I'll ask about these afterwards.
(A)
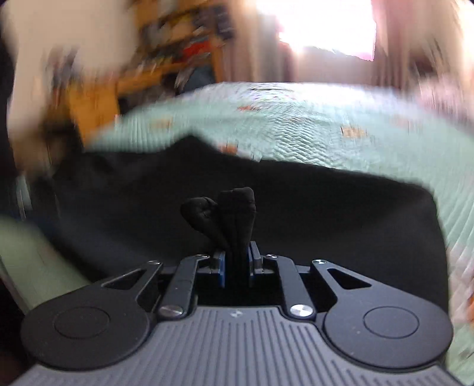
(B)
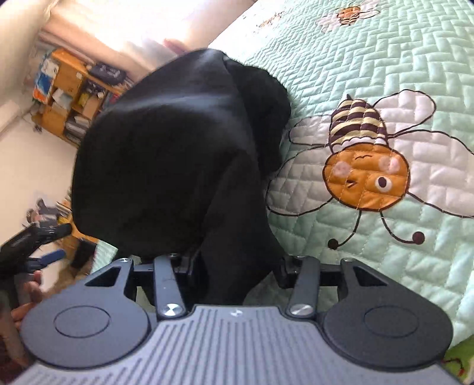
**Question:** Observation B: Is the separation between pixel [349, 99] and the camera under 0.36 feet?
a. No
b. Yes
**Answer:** a

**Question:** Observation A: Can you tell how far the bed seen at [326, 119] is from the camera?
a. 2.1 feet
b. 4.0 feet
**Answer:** a

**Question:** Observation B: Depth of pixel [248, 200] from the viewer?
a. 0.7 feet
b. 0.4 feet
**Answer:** b

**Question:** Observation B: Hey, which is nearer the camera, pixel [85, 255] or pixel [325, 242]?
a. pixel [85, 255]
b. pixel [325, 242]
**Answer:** b

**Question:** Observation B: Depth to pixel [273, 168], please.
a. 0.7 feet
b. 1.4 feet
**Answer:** a

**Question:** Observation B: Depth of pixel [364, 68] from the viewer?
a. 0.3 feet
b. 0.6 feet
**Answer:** b

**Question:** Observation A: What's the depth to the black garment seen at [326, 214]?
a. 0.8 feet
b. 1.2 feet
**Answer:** a

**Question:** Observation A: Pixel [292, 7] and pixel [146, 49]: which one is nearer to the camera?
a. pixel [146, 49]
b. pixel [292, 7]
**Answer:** b

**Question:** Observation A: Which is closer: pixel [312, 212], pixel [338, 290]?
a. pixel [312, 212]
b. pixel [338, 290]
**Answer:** b

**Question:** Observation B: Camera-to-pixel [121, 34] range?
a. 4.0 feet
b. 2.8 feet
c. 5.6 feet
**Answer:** c

